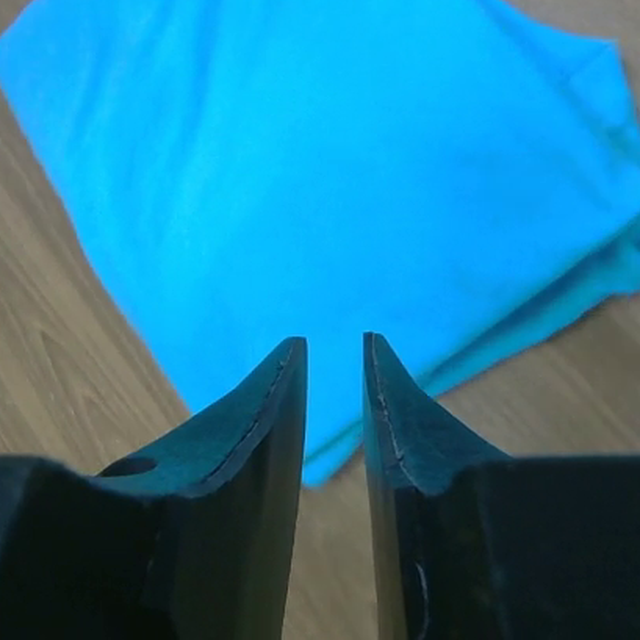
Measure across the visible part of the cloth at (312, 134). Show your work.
Physical size ≈ 21.0 cm
Endpoints: (94, 267), (515, 11)
Size in pixels = √((515 − 94)² + (267 − 11)²) = 493 px
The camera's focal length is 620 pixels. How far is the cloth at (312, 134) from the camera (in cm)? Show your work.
Depth = focal length × physical size / size in pixels = 620 × 21.0 / 493 = 26.4 cm
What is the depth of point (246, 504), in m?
0.07
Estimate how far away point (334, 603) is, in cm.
26.5
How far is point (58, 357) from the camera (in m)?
0.33
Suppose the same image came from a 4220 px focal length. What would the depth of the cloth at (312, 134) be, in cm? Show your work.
Depth = focal length × physical size / size in pixels = 4220 × 21.0 / 493 = 179.8 cm
